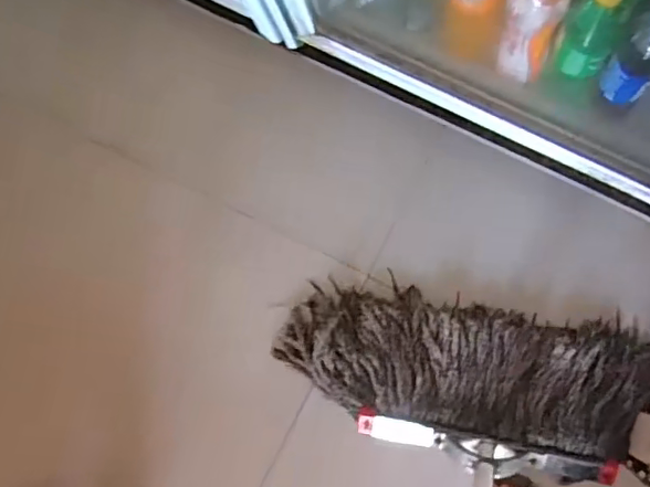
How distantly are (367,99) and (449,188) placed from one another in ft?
0.67

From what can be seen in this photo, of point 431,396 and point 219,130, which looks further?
point 219,130

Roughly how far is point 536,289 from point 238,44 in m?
0.64

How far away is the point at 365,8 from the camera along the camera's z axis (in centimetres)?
82.5

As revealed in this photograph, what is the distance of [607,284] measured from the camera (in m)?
0.88

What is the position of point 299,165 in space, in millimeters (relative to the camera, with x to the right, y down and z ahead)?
(-38, -135, 1082)

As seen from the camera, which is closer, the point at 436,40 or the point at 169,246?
the point at 436,40

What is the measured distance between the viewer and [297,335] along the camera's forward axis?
0.93 m

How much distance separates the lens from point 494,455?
83.3 cm

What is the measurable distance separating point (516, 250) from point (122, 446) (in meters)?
0.68

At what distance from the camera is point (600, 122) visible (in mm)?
764

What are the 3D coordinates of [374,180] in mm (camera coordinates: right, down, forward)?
(86, -107, 1045)

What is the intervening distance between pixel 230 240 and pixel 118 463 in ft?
1.25

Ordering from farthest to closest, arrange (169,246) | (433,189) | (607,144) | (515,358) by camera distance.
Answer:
1. (169,246)
2. (433,189)
3. (515,358)
4. (607,144)

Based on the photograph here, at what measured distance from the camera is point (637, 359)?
83.9 cm

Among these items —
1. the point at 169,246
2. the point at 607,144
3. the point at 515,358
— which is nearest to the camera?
the point at 607,144

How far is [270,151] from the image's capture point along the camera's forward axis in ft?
3.59

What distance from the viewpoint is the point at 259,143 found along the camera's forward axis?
1099 millimetres

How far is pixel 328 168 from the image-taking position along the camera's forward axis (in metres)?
1.06

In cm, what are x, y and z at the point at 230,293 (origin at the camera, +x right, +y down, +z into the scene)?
(-15.2, 8.4, 110.6)

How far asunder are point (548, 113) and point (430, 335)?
35.4 centimetres

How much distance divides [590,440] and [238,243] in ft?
2.15

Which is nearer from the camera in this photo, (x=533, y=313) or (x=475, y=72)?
(x=475, y=72)
